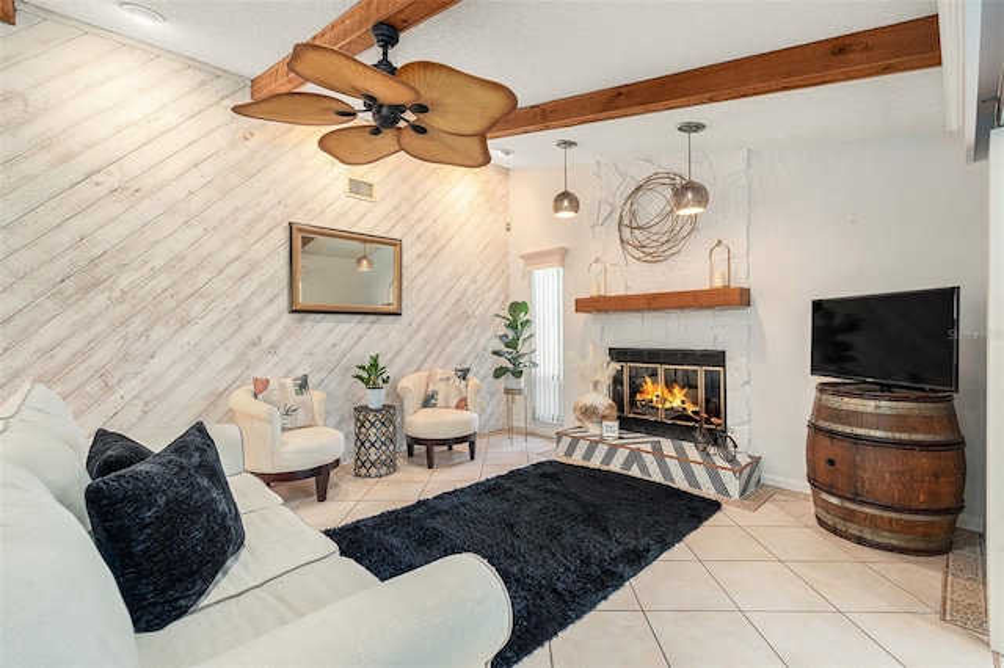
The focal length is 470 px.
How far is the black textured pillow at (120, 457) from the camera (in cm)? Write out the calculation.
Opposite edges: (87, 453), (153, 453)
Physical size ≈ 20.8 cm
Size in the image = 153 − 87 = 66 px
Depth = focal length × physical size ÷ size in the image = 470 × 20.8 ÷ 66 = 148.1 cm
